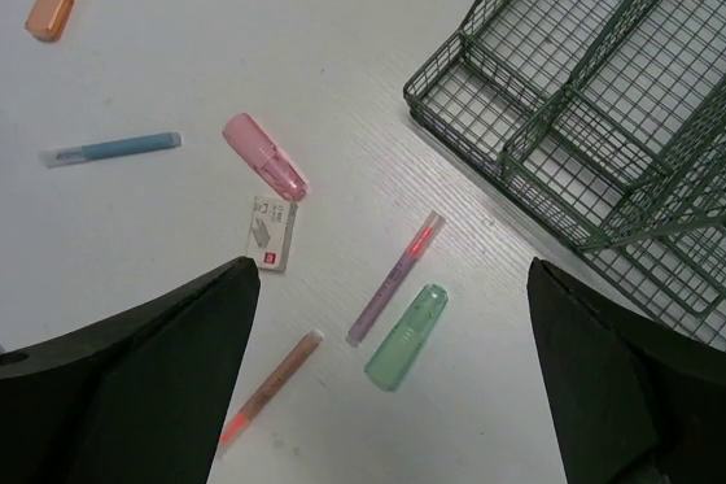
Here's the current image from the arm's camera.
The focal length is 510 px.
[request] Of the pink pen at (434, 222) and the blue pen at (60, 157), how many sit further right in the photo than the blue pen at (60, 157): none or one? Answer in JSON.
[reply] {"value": "one"}
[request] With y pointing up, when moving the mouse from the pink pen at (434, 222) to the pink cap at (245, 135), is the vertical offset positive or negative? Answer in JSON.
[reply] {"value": "positive"}
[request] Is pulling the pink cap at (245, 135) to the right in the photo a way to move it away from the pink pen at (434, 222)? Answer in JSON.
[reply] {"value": "no"}
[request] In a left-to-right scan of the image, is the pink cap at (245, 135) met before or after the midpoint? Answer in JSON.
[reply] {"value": "before"}
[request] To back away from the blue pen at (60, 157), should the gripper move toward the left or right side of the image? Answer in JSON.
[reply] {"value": "right"}
